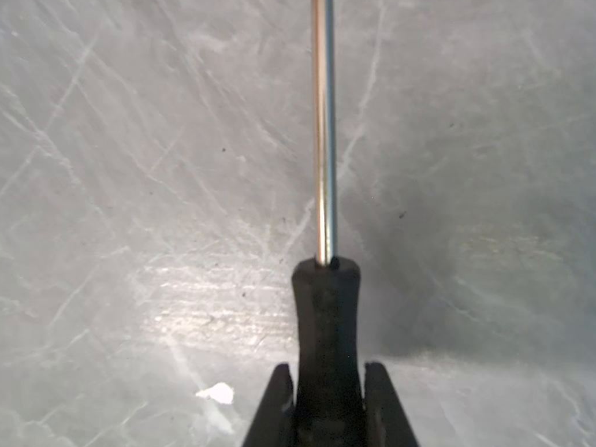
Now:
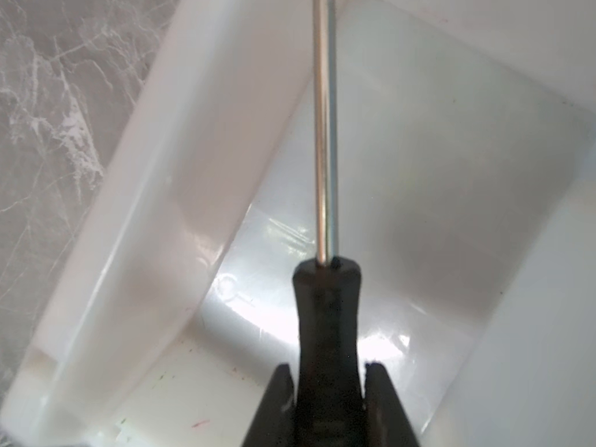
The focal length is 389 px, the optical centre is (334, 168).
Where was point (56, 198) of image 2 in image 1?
out of view
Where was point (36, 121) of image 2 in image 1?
out of view
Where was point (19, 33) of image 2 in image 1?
out of view
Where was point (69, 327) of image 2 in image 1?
out of view
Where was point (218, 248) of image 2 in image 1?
out of view
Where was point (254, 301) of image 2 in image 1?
out of view
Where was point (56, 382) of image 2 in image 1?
out of view
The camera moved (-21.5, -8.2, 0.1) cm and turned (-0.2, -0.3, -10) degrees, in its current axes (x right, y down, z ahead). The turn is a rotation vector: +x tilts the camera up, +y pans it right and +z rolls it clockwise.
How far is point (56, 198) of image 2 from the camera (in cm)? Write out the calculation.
Match in image 1: out of view, so can't triangulate
Depth by eye ≈ 16.9 cm
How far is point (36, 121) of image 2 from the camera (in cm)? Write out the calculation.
Match in image 1: out of view, so can't triangulate
Depth by eye ≈ 16.9 cm
